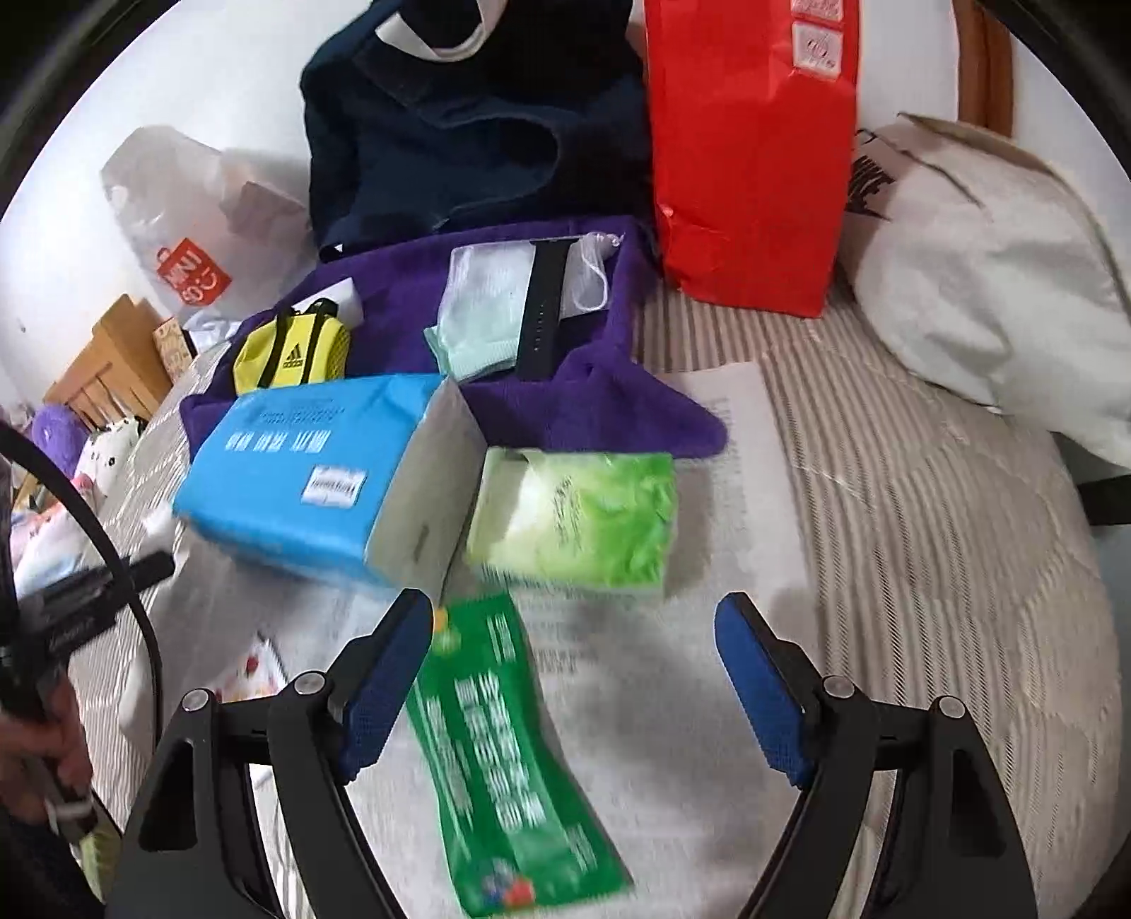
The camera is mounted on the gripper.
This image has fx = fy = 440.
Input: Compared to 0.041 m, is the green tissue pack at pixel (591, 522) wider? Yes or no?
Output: Yes.
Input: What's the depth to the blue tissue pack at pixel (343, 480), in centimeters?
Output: 13.8 cm.
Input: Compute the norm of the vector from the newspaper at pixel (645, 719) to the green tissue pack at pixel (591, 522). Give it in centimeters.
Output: 7.3 cm.
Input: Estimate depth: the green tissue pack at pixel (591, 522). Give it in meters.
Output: 0.154 m.
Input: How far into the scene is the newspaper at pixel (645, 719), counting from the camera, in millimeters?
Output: 131 mm.
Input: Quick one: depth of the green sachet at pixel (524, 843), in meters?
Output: 0.103 m.
